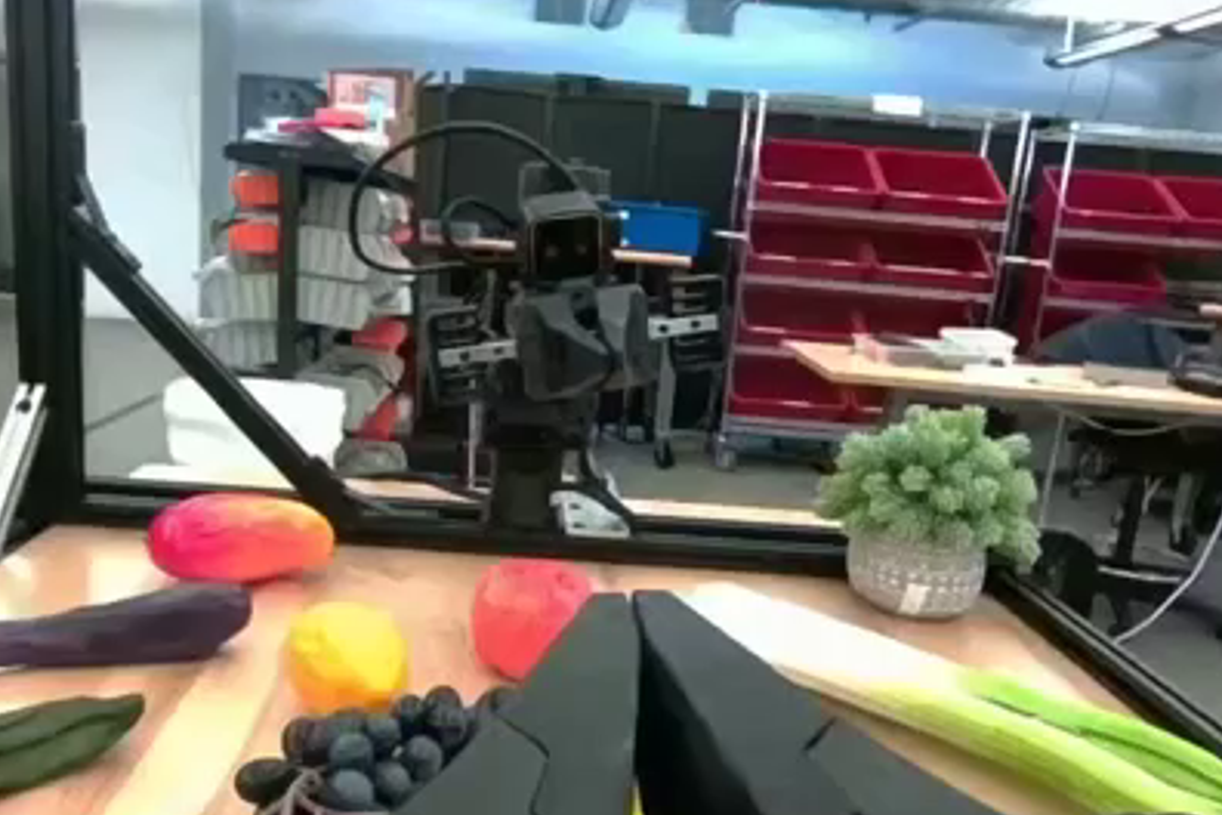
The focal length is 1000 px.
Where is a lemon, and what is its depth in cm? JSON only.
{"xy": [344, 649], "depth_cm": 48.2}
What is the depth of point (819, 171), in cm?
408.7
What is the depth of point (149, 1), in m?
5.183
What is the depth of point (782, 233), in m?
4.120
